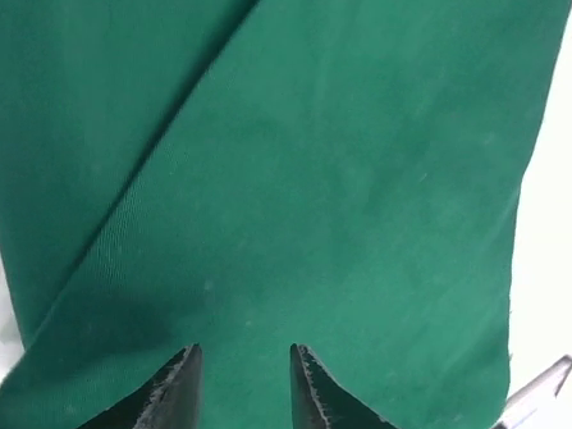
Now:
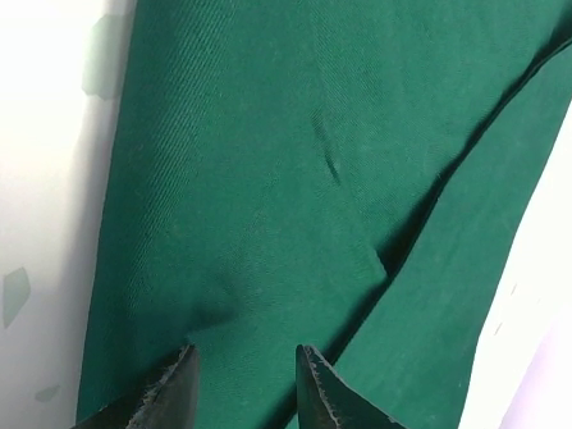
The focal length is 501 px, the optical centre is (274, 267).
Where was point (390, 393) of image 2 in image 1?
[431, 79]
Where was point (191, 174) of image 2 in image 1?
moved
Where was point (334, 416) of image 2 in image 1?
on the gripper
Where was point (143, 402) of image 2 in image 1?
on the gripper
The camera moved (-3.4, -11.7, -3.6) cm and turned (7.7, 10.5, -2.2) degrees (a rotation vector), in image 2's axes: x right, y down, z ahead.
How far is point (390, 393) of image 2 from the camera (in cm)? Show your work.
Match in image 1: (431, 79)
Lens distortion: small
Without the rotation = (431, 79) rotated by (-7.7, -10.5, 2.2) degrees = (336, 162)
Disparity in y = 162 - 393 = -231 px
Pixels from centre = 162 - 267 = -105 px
Depth = (focal length * move down - pixels from centre * move ahead) / disparity = (501 * (-11.7) - (-105) * (-3.6)) / (-231) = (-5861.7 - 378) / (-231) = -6239.7 / (-231) = 27.0 cm
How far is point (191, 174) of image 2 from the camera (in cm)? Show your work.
Match in image 1: it moved, so can't triangulate
Estimated depth ~ 11.6 cm
